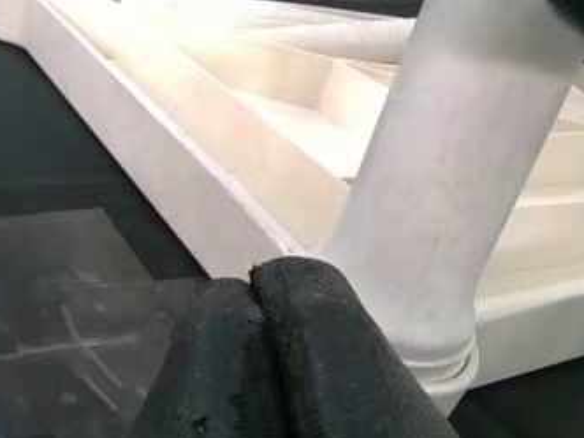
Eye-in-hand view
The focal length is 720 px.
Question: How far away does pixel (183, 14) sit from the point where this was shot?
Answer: 408 millimeters

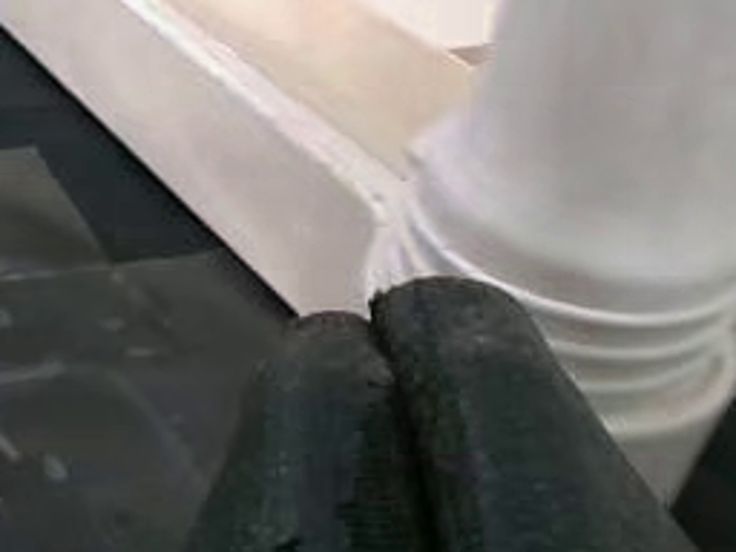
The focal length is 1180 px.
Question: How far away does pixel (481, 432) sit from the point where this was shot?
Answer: 72 millimeters

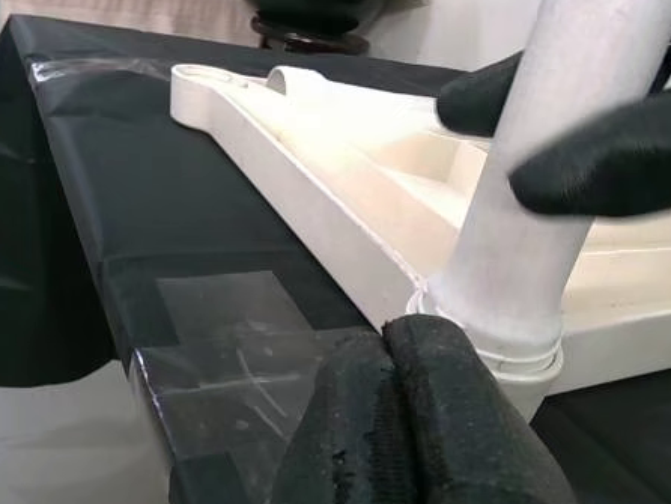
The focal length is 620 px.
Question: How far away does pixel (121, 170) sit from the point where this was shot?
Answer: 338 millimeters

